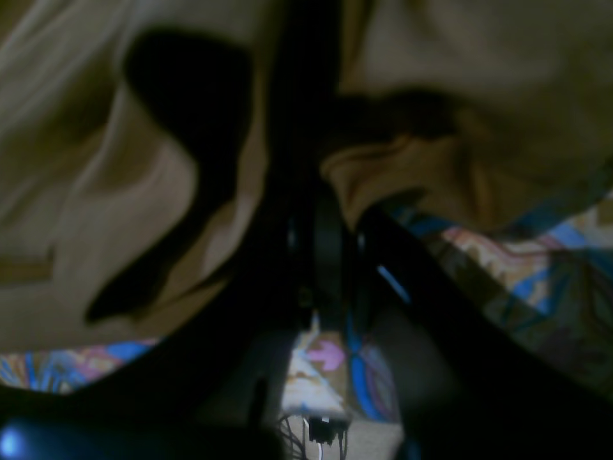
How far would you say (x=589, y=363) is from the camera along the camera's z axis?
0.090 metres

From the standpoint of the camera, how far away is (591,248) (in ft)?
0.291

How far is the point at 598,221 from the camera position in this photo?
0.287 feet

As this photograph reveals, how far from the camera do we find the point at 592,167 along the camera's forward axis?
0.083 metres

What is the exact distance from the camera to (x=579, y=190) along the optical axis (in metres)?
0.084

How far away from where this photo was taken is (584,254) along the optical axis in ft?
0.293

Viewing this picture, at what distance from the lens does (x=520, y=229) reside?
0.090m

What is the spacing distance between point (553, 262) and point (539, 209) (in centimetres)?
1.7

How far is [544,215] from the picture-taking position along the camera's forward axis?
88 millimetres

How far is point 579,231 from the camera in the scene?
8.9 cm

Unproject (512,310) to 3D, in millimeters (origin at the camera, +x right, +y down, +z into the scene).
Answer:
(60, 23, 97)

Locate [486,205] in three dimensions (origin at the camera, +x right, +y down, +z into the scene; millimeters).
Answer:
(49, -7, 91)

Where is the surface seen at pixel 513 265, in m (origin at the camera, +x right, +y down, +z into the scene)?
(0.059, 0.010, 0.094)
